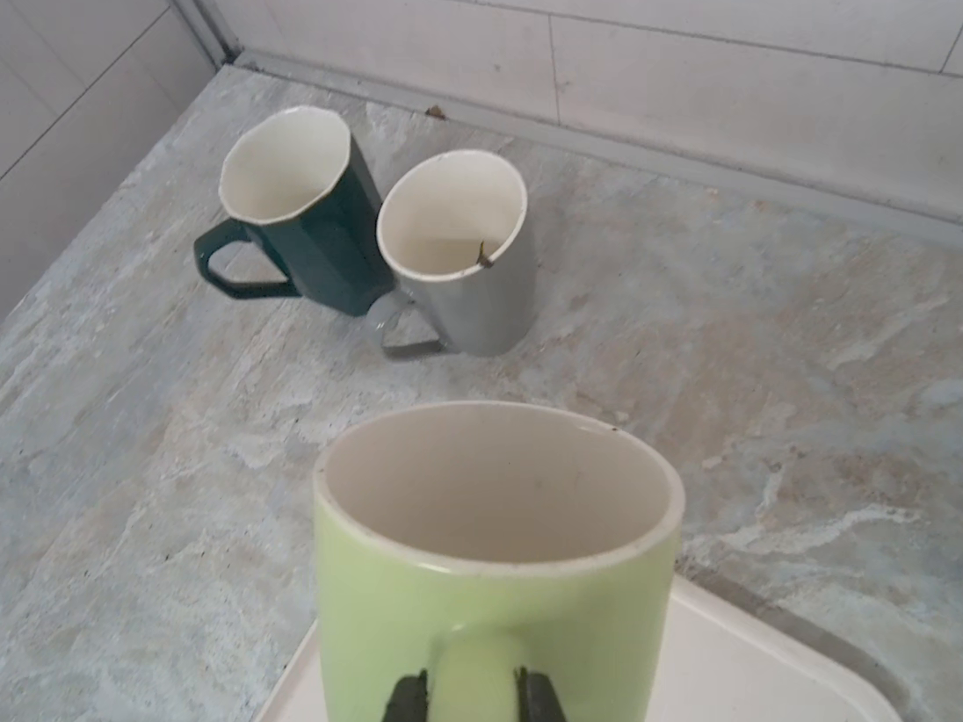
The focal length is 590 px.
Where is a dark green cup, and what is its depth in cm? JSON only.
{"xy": [298, 155], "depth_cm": 37.5}
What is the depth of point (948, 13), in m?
0.295
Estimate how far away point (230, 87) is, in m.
0.588
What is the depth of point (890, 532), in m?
0.291
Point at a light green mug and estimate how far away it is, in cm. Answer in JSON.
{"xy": [427, 568], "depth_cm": 10.0}
